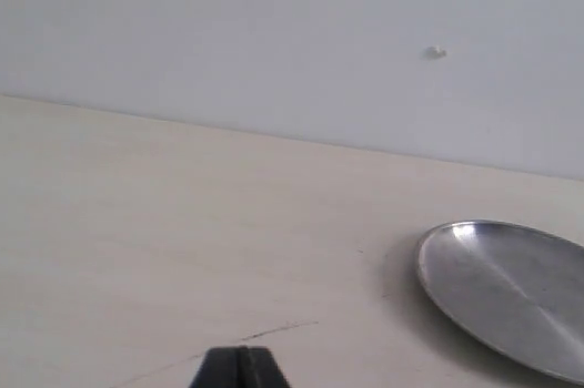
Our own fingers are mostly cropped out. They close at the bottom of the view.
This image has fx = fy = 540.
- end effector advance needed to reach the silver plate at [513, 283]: 33 cm
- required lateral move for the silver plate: right
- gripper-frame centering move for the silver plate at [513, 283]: 24 cm right, 13 cm down
